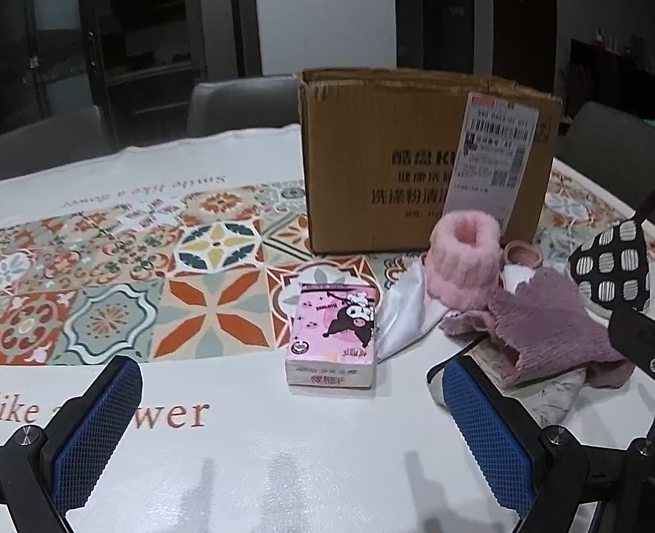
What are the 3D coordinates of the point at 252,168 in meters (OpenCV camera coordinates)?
(-0.110, -0.145, 0.522)

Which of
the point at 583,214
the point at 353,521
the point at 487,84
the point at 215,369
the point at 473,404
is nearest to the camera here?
the point at 473,404

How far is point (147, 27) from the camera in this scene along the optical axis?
263.8cm

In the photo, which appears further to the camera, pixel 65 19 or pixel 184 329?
pixel 65 19

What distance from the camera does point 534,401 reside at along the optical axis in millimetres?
174

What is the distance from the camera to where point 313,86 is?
24.3cm

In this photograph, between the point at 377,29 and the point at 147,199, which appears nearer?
the point at 147,199

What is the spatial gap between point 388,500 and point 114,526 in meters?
0.143

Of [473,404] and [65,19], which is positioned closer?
[473,404]

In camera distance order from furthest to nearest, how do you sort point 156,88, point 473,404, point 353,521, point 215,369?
point 156,88 > point 215,369 > point 353,521 > point 473,404

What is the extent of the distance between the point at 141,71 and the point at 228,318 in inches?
136.60

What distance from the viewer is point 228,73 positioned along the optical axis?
141.6cm

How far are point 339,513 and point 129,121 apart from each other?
11.914ft

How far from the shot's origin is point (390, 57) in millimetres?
1388

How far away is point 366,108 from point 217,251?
19.0cm

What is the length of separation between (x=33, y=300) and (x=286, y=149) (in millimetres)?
448

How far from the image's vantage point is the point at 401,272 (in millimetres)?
310

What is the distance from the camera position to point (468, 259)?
0.242 meters

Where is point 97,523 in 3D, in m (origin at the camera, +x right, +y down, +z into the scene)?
(-0.116, 0.139, 0.129)

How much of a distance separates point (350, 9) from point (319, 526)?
160.7 centimetres

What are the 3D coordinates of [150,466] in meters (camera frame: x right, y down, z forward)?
(-0.095, 0.113, 0.164)

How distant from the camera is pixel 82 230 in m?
0.384

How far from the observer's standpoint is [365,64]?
1.389 metres
